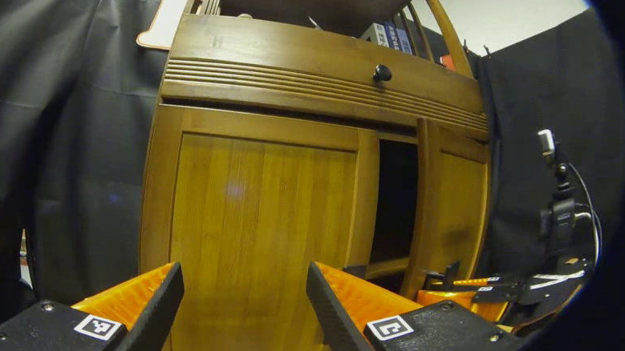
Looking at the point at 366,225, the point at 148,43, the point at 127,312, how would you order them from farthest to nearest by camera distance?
the point at 148,43, the point at 366,225, the point at 127,312

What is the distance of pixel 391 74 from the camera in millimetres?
307

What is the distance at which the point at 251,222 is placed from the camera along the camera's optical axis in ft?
0.832

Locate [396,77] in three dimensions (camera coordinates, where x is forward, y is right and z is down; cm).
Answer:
(34.0, 13.2, -15.6)

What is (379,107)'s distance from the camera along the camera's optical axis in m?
0.317

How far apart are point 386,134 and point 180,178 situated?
0.259m

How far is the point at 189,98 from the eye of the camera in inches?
9.22

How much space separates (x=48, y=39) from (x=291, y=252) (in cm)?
68.9

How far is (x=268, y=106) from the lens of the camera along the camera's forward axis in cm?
26.6

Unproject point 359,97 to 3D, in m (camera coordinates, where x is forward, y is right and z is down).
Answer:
(0.309, 0.064, -0.109)

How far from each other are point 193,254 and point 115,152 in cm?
48.5

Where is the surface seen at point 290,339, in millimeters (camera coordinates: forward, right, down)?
(265, -10, 238)

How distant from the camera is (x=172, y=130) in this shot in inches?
8.81

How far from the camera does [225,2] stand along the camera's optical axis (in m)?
0.574

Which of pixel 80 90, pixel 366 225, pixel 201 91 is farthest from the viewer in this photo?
pixel 80 90

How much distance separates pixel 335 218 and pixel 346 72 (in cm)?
20.6

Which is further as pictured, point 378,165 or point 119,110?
point 119,110

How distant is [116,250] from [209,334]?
461 millimetres

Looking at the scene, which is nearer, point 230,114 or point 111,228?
point 230,114

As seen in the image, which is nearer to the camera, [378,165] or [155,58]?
[378,165]

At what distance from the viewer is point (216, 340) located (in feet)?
0.766

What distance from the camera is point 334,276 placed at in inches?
5.50

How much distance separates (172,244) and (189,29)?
29.2 centimetres
